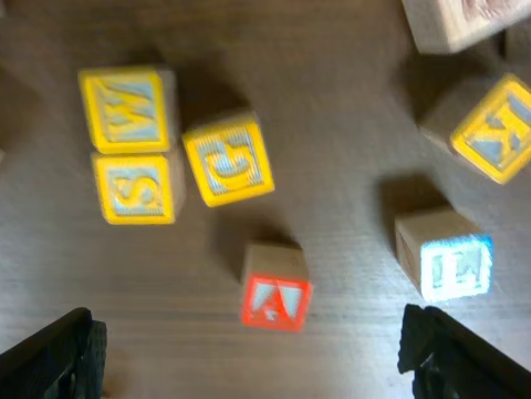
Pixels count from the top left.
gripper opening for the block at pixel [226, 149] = 0.03 m
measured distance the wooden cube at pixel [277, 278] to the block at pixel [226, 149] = 0.07 m
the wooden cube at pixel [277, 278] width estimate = 0.03 m
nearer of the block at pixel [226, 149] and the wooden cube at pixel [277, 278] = the block
